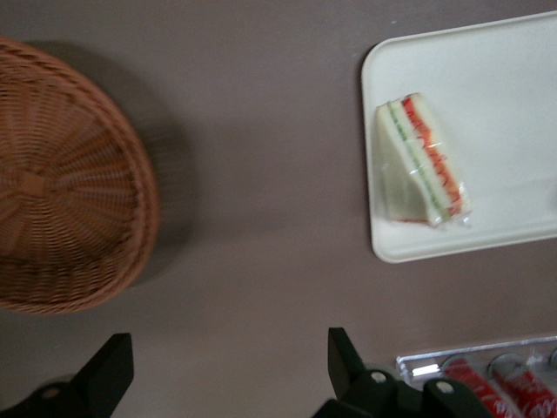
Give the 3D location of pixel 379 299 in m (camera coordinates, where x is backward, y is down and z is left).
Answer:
(-0.474, 0.120, -0.138)

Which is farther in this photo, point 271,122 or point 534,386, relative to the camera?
point 534,386

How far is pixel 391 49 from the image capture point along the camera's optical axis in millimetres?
359

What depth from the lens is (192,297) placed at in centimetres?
45.9

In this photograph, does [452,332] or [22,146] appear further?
[452,332]

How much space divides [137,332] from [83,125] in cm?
28.8

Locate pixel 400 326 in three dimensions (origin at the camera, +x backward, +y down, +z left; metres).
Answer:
(-0.492, 0.165, -0.176)

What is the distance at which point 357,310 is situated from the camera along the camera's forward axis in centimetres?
47.9

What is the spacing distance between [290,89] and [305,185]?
112mm

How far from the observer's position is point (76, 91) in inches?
12.03

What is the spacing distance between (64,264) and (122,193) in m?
0.129

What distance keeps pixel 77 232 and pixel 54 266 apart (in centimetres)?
6.2

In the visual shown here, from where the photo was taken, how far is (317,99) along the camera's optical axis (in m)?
0.376

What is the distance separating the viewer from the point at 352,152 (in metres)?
0.399

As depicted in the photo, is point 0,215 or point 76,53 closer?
point 76,53

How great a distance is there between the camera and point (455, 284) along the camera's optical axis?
18.51 inches

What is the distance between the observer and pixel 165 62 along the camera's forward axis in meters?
0.355
